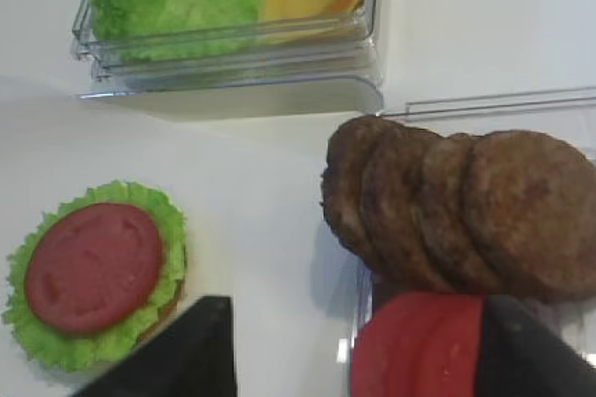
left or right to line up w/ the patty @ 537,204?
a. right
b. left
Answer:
a.
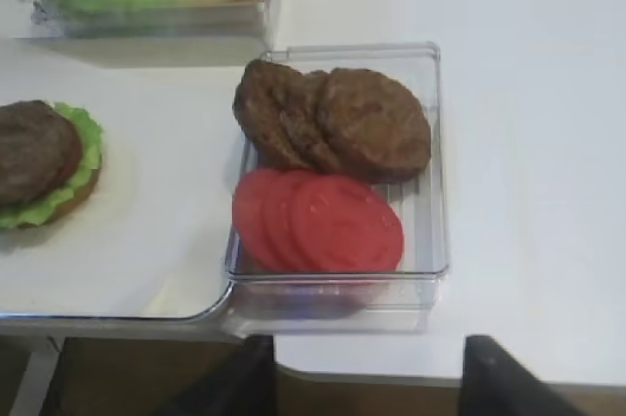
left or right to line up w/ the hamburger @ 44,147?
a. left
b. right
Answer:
a.
